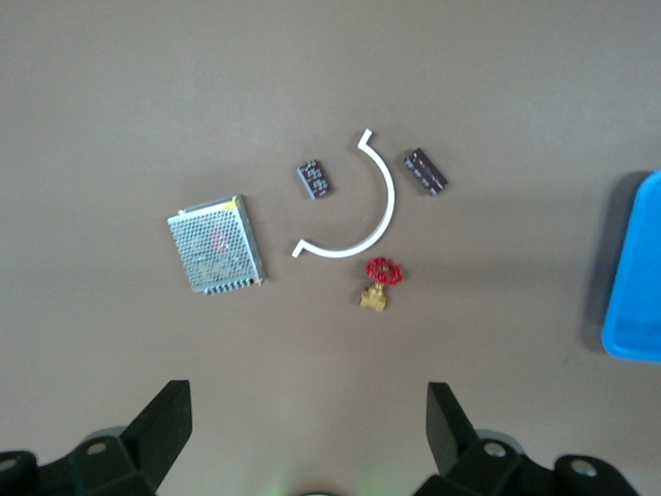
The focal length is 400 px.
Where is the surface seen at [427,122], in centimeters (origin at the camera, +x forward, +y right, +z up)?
(53.1, 12.4, 17.3)

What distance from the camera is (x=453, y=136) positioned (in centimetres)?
53.3

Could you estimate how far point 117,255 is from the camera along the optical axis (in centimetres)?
60.0

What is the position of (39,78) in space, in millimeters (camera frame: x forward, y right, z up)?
(547, -405, 240)

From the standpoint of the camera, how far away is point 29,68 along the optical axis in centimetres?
54.5

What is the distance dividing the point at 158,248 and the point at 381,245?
12.99 inches

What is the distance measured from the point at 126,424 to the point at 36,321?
0.22 meters

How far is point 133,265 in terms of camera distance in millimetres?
602

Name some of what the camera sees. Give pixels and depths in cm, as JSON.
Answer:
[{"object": "electrolytic capacitor", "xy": [426, 172], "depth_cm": 52.3}]

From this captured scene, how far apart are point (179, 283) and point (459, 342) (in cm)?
43.2

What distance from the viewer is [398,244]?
571 millimetres

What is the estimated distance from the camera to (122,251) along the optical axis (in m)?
0.60

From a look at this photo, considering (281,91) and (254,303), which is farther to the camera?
(254,303)

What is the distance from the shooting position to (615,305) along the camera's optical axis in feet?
1.77

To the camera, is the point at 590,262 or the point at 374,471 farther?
the point at 374,471

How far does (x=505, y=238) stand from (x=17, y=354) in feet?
2.59

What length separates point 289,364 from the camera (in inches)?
24.65

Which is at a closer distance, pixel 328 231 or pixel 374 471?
pixel 328 231
